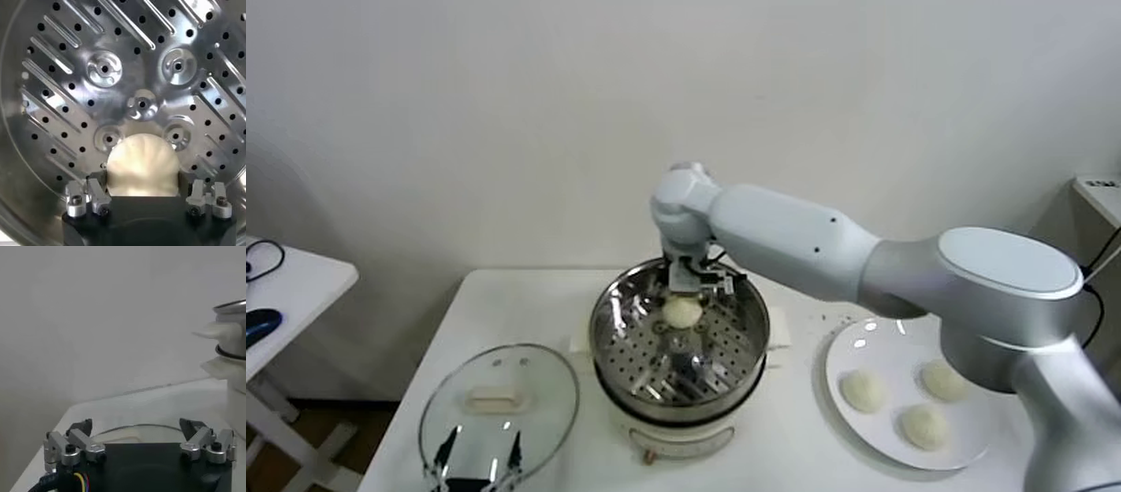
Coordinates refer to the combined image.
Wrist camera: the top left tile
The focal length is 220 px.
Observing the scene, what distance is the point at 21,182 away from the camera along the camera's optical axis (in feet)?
0.731

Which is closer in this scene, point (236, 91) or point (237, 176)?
point (236, 91)

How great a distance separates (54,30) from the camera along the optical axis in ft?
0.675

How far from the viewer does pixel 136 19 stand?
0.202 meters

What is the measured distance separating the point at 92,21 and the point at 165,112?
113mm

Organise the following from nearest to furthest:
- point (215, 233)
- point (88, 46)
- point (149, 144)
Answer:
point (215, 233) → point (88, 46) → point (149, 144)

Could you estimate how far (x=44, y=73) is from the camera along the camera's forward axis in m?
0.218

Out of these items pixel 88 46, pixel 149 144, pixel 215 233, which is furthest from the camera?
pixel 149 144

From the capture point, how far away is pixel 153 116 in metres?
0.230

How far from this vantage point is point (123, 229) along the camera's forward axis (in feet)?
0.421

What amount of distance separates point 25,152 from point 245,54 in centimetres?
25.0

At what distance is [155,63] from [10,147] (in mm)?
170

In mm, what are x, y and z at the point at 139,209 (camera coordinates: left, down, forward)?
(-11, 58, 146)

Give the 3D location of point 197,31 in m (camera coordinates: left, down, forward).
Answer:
(-0.071, -0.088, 0.205)

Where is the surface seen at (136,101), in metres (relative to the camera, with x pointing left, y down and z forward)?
(-0.014, -0.022, 0.226)

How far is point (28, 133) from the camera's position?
237mm

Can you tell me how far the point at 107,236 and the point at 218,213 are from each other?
0.236ft

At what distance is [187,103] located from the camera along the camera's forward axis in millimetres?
226

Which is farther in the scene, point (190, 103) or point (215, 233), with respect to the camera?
point (190, 103)

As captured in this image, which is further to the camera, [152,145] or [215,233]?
[152,145]

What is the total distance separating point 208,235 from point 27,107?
0.198 meters

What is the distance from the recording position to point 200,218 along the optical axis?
0.136m

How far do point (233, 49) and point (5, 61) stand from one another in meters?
0.218
